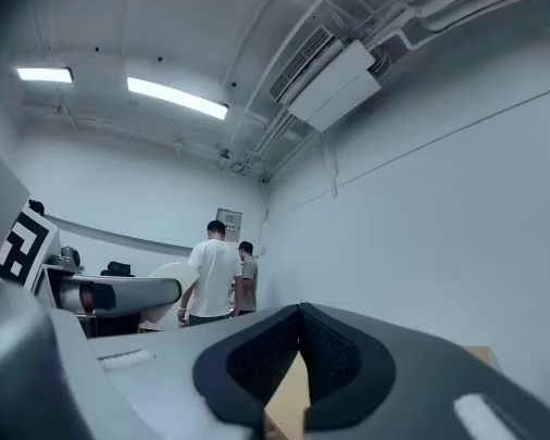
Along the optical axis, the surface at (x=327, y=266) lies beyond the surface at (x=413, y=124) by 0.56 metres.
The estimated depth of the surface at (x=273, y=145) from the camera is 2.31 metres.
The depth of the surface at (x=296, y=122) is 2.07 metres.
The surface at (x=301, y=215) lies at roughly 2.06 metres from the camera.
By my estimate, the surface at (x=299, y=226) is 2.06 metres from the camera.
